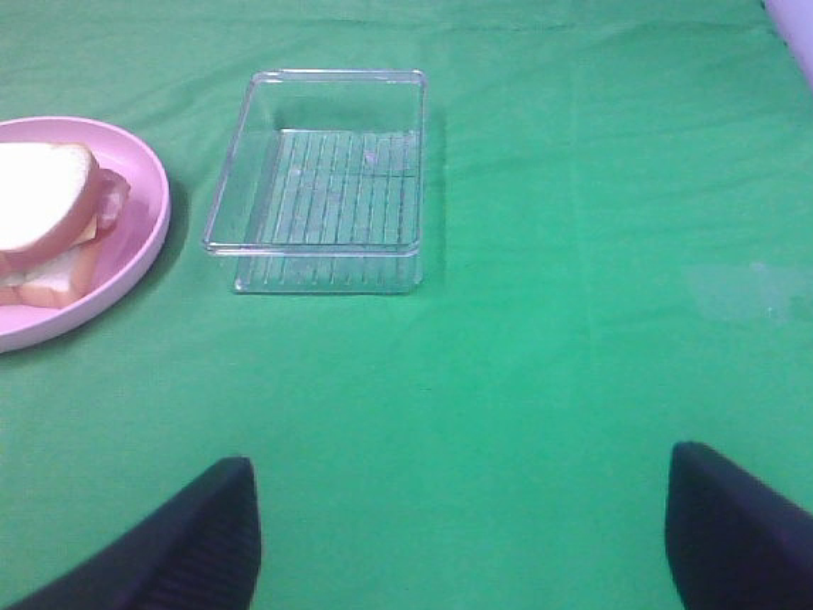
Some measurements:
1. Work out how far left or right the bread slice at 51,183 is from the claw. Measure in cm. Roughly is fine.
Something like 24 cm left.
2. How far in the gripper's pointing direction does the bread slice at 51,183 lie beyond the fingertips (cm)? Roughly is fine.
Approximately 34 cm.
